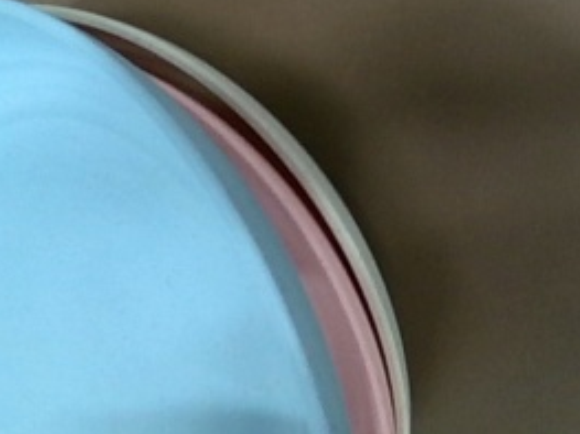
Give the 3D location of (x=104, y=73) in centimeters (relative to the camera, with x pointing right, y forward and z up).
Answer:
(-3.7, 18.1, 2.9)

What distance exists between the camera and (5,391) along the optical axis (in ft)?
0.77

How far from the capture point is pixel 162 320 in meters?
0.20

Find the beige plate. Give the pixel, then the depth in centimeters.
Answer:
(395, 362), 18.0 centimeters

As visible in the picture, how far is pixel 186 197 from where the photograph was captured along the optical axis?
0.613ft

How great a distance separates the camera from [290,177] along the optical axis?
181 millimetres

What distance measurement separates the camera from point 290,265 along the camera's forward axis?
0.15 meters

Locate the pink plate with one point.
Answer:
(331, 302)

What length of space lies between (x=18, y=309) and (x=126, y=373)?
3.5 centimetres

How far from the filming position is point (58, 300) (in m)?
0.22

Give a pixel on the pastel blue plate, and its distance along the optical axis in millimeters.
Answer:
(29, 344), 226 millimeters

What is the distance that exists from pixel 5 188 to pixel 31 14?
0.06 m

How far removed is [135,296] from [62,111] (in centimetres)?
4.5

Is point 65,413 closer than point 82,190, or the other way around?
point 82,190

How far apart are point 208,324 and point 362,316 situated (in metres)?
0.04

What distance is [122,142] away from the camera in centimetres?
19.2

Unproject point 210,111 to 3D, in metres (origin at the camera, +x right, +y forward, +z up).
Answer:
(-0.016, 0.184, 0.022)

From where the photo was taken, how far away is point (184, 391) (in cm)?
20.2
